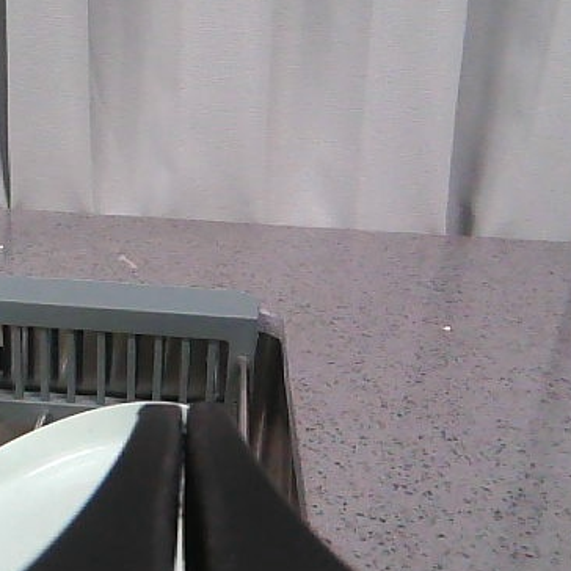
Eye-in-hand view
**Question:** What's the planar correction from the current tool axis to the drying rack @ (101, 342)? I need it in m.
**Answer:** Left 0.046 m, then down 0.135 m

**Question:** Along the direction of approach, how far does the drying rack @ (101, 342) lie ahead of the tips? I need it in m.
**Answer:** 0.299 m

